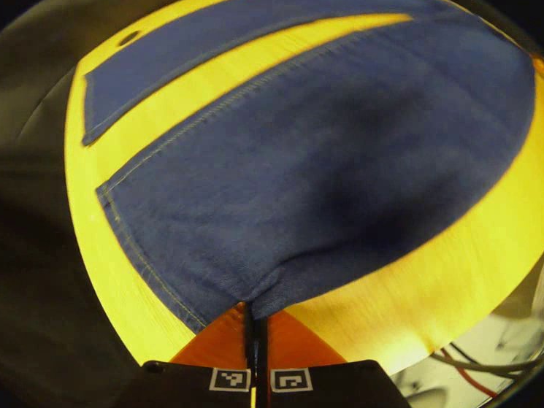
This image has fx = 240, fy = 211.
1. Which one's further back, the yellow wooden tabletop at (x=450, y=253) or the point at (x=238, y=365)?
The yellow wooden tabletop at (x=450, y=253) is the more distant one.
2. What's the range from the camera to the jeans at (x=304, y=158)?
That's 150 millimeters.
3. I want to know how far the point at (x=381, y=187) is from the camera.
It's about 139 millimeters away.
